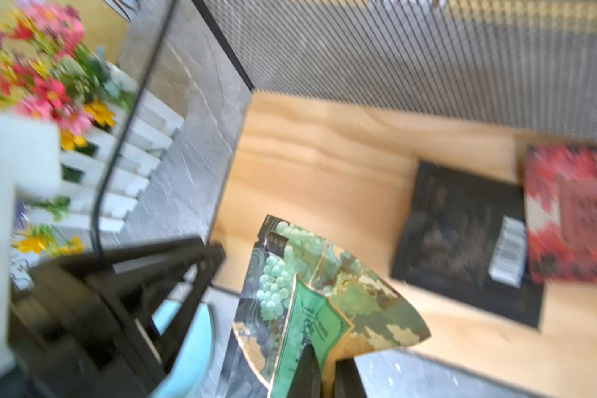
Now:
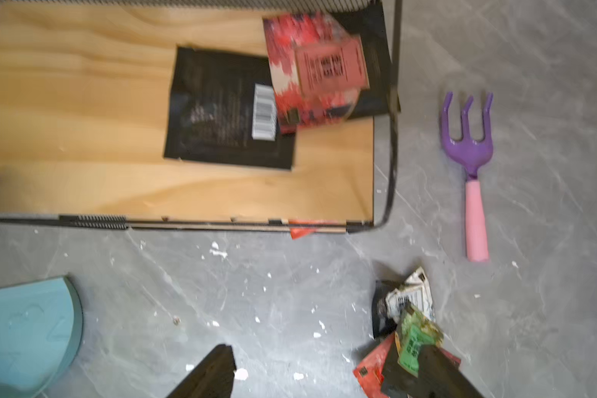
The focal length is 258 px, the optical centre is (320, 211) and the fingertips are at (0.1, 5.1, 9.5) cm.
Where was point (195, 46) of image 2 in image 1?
[436, 161]
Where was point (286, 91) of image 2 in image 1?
[543, 232]
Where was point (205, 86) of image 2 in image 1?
[447, 210]
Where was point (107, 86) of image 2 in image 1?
[337, 185]
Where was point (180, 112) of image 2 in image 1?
[414, 231]
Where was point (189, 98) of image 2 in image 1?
[427, 219]
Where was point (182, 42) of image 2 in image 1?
[420, 153]
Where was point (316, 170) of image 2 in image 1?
[572, 339]
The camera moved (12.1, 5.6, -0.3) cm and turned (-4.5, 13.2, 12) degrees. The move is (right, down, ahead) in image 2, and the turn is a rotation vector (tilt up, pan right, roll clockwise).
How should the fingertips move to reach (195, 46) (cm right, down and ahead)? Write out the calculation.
Match in image 1: (436, 161)
Lens distortion: small
Corrected for the turn = (436, 161) rotated by (4.5, -13.2, -12) degrees = (358, 128)
Disparity in x = 358 − 195 = 163 px
Pixels from centre = 358 − 320 = 38 px
Depth = (focal length × move right − pixels from centre × move ahead) ÷ disparity = (258 × 12.1 − 38 × (-0.3)) ÷ 163 = (3121.8 − (-11.4)) ÷ 163 = 3133.2 ÷ 163 = 19.2 cm
Right of the camera ≈ -9.4 cm
Down from the camera ≈ -11.4 cm
Offset = (right, down, depth) − fingertips = (-9.4, -11.4, 19.2) − (0.1, 5.1, 9.5) = (-9.5, -16.5, 9.7) cm
Would closing now pinch that exact spot? no
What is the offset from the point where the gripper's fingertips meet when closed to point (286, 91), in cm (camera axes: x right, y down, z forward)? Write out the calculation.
Match in image 1: (543, 232)
Lens distortion: small
Corrected for the turn = (543, 232) rotated by (4.5, -13.2, -12) degrees = (454, 176)
Disparity in x = 454 − 286 = 168 px
Pixels from centre = 454 − 320 = 134 px
Depth = (focal length × move right − pixels from centre × move ahead) ÷ disparity = (258 × 12.1 − 134 × (-0.3)) ÷ 168 = (3121.8 − (-40.2)) ÷ 168 = 3162 ÷ 168 = 18.8 cm
Right of the camera ≈ -2.5 cm
Down from the camera ≈ -8.1 cm
Offset = (right, down, depth) − fingertips = (-2.5, -8.1, 18.8) − (0.1, 5.1, 9.5) = (-2.6, -13.2, 9.3) cm
Would closing now pinch that exact spot? no
